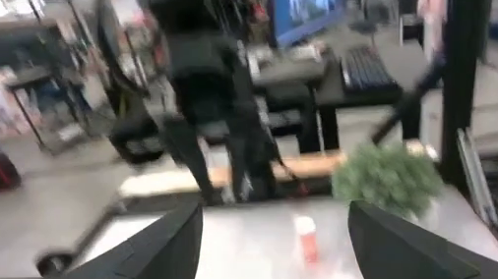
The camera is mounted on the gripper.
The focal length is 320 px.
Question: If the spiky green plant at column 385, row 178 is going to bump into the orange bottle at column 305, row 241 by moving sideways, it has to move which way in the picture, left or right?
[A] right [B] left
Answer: [B] left

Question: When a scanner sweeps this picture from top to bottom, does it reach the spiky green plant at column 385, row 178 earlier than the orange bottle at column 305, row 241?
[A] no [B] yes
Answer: [B] yes

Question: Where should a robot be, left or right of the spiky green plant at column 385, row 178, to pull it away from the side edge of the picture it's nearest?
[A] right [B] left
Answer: [B] left

